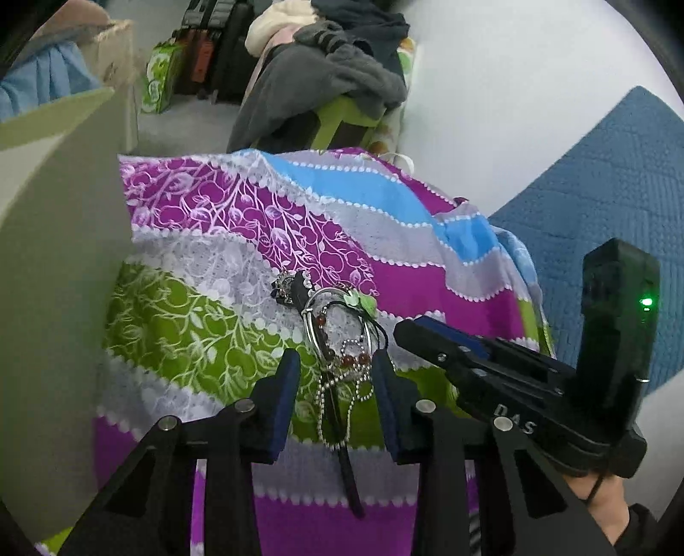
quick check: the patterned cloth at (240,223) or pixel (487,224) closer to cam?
the patterned cloth at (240,223)
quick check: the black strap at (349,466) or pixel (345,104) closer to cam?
the black strap at (349,466)
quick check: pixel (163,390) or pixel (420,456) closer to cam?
pixel (420,456)
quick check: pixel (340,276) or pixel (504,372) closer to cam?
pixel (504,372)
